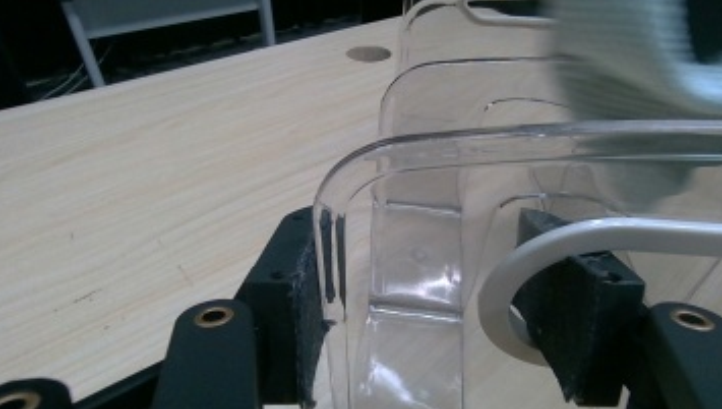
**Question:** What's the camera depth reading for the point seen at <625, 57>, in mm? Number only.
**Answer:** 114

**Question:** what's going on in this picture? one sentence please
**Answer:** a black robot gripper is around the side of a clear plastic container with a pale curved handle, above a light wood-look table, with a blurry whitish object at the top right.

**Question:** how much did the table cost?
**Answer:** can't tell from the photo

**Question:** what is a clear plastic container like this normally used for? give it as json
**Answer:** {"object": "clear plastic container", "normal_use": "holding or storing things"}

